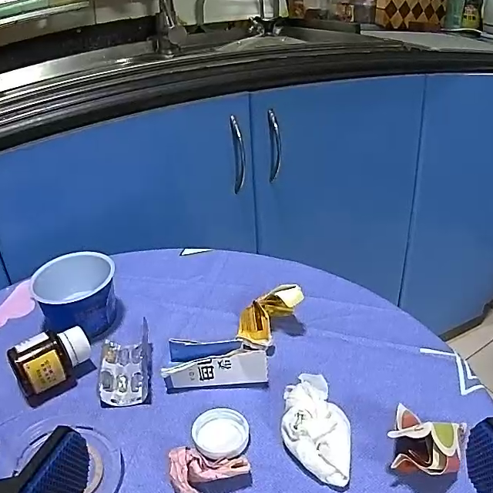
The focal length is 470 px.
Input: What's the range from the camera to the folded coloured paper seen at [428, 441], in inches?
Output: 10.8 in
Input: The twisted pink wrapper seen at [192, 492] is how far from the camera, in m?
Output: 0.279 m
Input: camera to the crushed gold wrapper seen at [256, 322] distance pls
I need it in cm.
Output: 41.7 cm
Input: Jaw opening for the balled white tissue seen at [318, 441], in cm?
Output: 4.8 cm
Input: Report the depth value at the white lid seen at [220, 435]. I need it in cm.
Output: 33.4 cm
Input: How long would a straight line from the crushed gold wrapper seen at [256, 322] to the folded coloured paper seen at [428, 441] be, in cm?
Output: 19.4 cm
